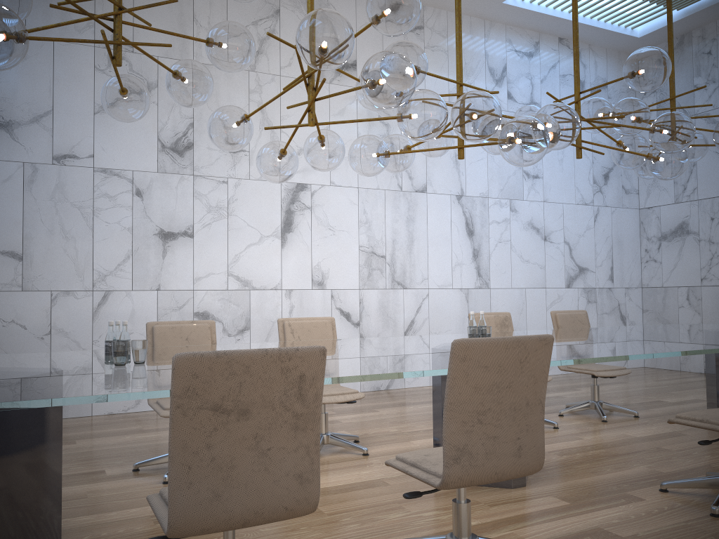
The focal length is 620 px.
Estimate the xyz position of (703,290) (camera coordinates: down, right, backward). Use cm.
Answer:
(30, 494, -892)

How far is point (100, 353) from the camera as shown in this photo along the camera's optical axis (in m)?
3.72

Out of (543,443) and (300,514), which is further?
(543,443)

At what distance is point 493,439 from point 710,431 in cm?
372

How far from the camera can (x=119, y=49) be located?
3131 millimetres

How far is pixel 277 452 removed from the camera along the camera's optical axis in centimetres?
201

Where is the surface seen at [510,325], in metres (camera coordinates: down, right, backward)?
(0.53, 1.43, -5.88)

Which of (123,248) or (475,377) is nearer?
(475,377)

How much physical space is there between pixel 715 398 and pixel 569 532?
2986 mm

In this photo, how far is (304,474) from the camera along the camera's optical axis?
6.77 feet

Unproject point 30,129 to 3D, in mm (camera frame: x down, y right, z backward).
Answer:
(-1367, -3211, -6077)

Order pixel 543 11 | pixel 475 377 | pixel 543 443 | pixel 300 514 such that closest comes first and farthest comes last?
pixel 300 514, pixel 475 377, pixel 543 443, pixel 543 11

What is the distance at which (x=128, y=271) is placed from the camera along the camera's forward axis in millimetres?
6425

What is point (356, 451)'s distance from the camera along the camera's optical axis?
465cm

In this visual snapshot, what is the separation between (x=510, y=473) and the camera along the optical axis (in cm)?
245

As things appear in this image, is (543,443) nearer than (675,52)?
Yes

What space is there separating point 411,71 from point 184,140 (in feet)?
14.1

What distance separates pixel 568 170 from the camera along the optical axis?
9.26 metres

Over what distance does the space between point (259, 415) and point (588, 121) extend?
3600 mm

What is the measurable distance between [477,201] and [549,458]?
184 inches

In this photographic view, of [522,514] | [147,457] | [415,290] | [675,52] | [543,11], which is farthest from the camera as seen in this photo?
[675,52]

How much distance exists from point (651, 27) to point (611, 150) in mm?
5516

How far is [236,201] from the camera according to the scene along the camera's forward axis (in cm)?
697
